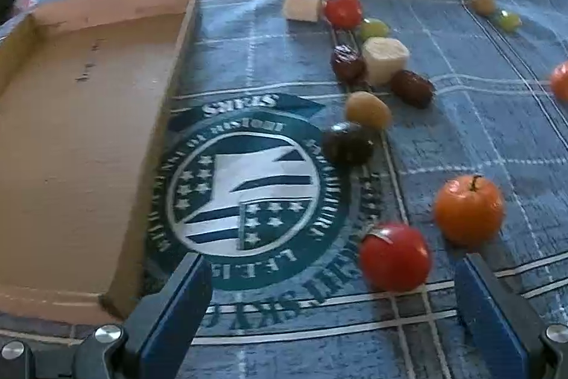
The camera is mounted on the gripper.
In this image, is the red tomato at [392, 254] narrower than 5 centimetres? (yes/no)
Answer:
Yes
In the actual world, the cardboard tray at [24, 208] is how far from the red tomato at [392, 254] in centimetres? Tell me briefly.
Answer:
Close to 21.1 centimetres.
